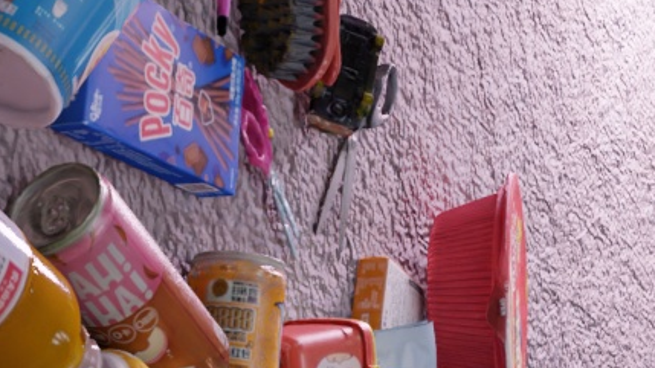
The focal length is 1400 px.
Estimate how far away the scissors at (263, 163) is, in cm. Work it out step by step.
Edges: (245, 69), (294, 259)
True size across the line of sight ~ 12.4 cm
Apparent size = sqrt((294 - 245)**2 + (259 - 69)**2) = 196 px
Distance from the camera = focal length * true size / apparent size = 1400 * 12.4 / 196 = 88.6 cm
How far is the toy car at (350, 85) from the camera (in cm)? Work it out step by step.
Edges: (368, 22), (331, 133)
True size across the line of sight ~ 8.0 cm
Apparent size = sqrt((368 - 331)**2 + (133 - 22)**2) = 117 px
Distance from the camera = focal length * true size / apparent size = 1400 * 8.0 / 117 = 95.7 cm
